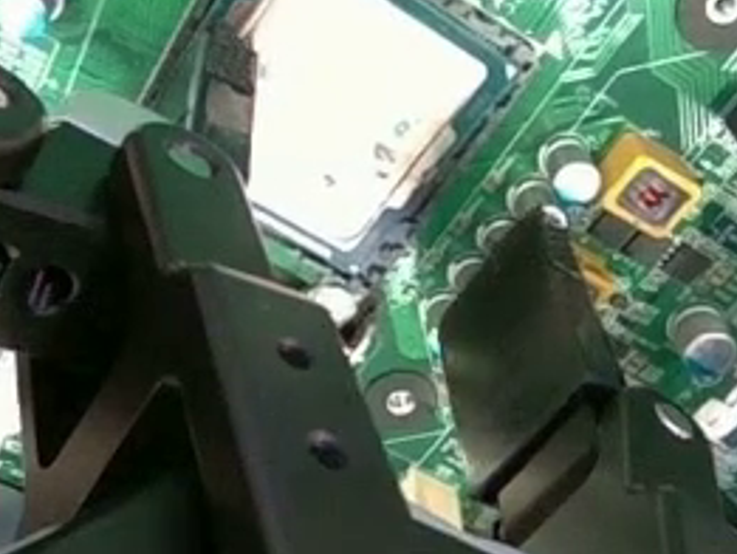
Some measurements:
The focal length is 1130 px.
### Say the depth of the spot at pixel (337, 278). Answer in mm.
166mm.

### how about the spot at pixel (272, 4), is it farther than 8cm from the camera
Yes.

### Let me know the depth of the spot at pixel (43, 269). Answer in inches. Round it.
4in.

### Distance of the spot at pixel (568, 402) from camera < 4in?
No.

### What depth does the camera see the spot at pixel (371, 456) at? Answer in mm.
86mm.

